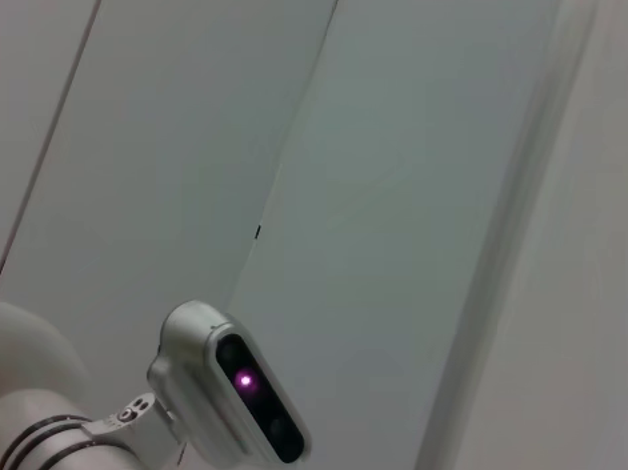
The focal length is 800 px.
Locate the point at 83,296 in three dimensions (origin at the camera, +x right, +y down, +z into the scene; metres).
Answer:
(-0.394, 0.105, 1.400)

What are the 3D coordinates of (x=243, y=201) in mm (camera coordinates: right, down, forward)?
(-123, -58, 1401)

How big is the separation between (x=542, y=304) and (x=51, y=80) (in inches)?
35.70

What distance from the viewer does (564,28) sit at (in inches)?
48.62

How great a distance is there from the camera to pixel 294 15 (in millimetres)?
1401

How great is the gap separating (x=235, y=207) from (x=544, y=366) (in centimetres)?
63.6

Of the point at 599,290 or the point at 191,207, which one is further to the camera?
the point at 191,207

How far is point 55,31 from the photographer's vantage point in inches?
55.51

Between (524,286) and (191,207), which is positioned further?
(191,207)

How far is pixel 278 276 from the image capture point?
1.351m

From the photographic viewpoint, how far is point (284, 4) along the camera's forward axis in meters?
1.403

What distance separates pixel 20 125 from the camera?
1.404 meters

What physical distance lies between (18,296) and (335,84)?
648mm

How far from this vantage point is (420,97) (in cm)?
132.3

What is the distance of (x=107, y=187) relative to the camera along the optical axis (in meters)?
1.406

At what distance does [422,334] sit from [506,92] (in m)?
0.415

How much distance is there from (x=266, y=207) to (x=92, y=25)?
438 millimetres

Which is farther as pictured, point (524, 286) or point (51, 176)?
point (51, 176)

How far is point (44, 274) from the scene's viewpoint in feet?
4.592

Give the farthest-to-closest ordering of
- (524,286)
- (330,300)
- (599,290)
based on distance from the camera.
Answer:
(330,300) → (524,286) → (599,290)

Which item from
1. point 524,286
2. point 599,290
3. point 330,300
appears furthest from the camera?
point 330,300

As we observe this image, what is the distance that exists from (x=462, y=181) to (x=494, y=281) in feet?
0.609

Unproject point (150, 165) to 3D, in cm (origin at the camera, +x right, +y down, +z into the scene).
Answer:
(-28.4, -12.0, 140.7)
